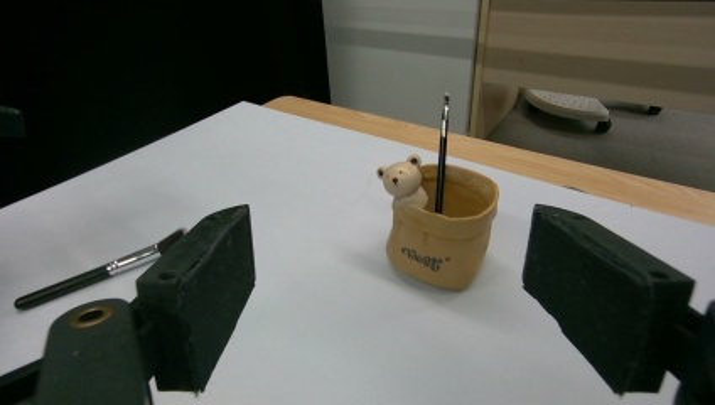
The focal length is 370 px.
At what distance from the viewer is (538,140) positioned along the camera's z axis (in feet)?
5.545

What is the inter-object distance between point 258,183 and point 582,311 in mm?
408

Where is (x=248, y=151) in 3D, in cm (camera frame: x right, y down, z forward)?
(-15.2, -7.2, 51.7)

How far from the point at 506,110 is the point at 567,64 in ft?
2.073

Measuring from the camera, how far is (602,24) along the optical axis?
116.0cm

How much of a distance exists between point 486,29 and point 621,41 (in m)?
0.428

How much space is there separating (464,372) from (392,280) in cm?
9.1

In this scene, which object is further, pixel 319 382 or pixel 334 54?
pixel 334 54

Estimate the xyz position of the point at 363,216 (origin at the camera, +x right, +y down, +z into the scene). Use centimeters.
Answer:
(0.7, 1.5, 37.9)

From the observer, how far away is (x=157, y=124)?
4.327 feet

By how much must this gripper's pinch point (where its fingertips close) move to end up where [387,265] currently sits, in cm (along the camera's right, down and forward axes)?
(1.8, 4.9, 20.9)

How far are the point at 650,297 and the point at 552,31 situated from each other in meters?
1.461

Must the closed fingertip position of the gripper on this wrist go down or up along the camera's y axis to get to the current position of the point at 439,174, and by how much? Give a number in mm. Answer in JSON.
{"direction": "up", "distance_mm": 29}

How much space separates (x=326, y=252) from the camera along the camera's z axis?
34.2cm

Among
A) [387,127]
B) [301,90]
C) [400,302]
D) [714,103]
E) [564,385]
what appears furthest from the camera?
[301,90]

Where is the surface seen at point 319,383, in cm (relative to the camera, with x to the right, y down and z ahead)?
(-2.4, 12.0, 24.2)

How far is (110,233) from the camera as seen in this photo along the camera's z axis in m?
0.391

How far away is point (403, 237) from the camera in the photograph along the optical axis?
28.3 centimetres

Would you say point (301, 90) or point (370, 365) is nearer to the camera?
point (370, 365)

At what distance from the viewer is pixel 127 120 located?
1.224 m

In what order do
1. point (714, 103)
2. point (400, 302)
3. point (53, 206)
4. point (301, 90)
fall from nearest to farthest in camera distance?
1. point (400, 302)
2. point (53, 206)
3. point (714, 103)
4. point (301, 90)

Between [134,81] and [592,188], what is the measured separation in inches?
52.68

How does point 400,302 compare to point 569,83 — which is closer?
point 400,302

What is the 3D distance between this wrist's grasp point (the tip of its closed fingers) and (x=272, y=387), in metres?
0.187

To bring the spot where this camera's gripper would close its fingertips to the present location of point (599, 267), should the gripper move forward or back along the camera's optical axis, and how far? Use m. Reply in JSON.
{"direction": "back", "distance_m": 0.039}

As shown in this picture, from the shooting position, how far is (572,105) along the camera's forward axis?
5.593ft

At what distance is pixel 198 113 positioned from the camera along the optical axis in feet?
4.748
